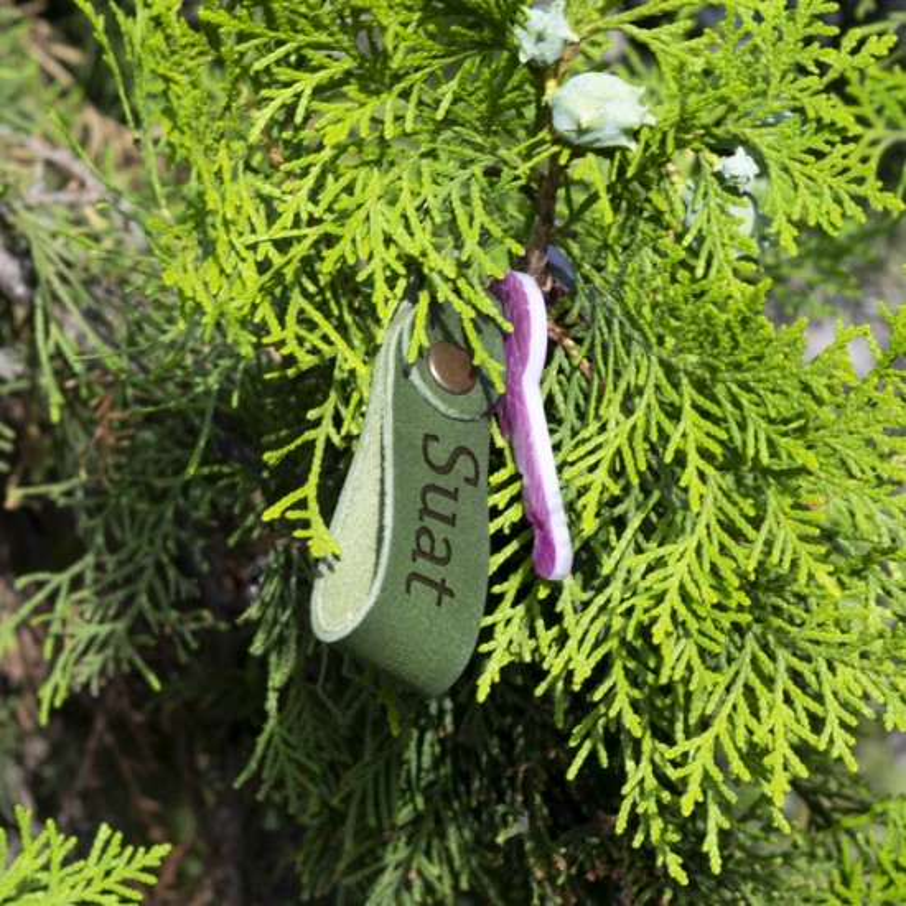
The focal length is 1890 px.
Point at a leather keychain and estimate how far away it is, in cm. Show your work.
Position in the image: (414, 511)
Edges: (394, 676), (443, 307)
Size in the image = √((443 - 394)² + (676 - 307)²) = 372 px
Physical size ≈ 7.9 cm
Depth = focal length · physical size / size in the image = 1890 · 7.9 / 372 = 40.1 cm
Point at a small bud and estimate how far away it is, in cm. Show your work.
Position in the image: (598, 111)
Edges: (551, 106), (654, 119)
Size in the image = √((654 - 551)² + (119 - 106)²) = 104 px
Physical size ≈ 2.2 cm
Depth = focal length · physical size / size in the image = 1890 · 2.2 / 104 = 40.0 cm
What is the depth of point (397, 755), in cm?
48.7
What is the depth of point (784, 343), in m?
0.396
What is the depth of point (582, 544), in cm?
42.9
